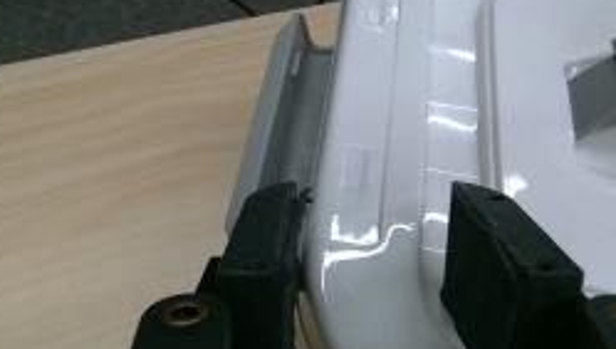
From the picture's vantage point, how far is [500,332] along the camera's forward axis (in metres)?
0.076

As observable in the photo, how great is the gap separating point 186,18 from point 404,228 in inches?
48.26

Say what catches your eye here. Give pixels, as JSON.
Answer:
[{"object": "grey latch", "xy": [283, 117]}]

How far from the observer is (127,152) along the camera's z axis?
0.277 metres

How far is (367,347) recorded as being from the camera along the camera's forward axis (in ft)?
0.309

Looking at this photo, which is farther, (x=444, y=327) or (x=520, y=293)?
(x=444, y=327)

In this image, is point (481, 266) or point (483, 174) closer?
point (481, 266)

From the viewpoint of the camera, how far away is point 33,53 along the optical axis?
115.7 cm

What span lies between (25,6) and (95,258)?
1.191 metres

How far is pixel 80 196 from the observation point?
10.27 inches

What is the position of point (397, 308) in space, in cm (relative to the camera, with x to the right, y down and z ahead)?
(1.7, 2.5, 10.0)

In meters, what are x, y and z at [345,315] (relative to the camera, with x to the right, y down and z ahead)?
(0.007, 0.026, 0.097)

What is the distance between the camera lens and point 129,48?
316 mm

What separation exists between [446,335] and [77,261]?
195mm

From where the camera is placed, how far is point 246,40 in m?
0.325

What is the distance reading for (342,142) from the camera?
13.3cm

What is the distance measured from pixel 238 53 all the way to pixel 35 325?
17.9cm

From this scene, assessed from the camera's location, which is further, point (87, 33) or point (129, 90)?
point (87, 33)
